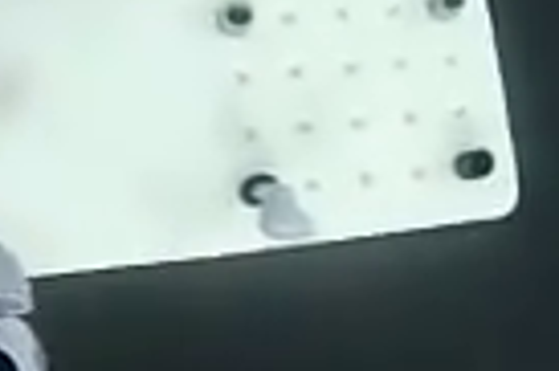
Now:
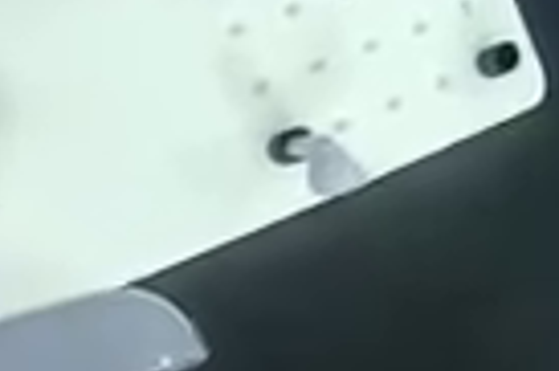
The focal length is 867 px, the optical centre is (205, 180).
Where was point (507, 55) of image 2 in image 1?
[483, 162]
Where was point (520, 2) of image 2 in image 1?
[511, 119]
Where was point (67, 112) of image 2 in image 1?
[73, 110]
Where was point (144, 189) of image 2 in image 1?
[121, 194]
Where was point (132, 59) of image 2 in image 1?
[142, 80]
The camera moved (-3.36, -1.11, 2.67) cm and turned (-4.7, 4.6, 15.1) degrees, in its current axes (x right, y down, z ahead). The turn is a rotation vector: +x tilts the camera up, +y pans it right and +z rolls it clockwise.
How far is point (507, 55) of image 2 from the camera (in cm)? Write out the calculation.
In image 1: (483, 162)
Lens distortion: too large to triangulate
Depth by eye ≈ 27.6 cm
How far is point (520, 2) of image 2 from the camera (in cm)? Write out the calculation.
In image 1: (511, 119)
Lens distortion: too large to triangulate
Depth by eye ≈ 29.1 cm
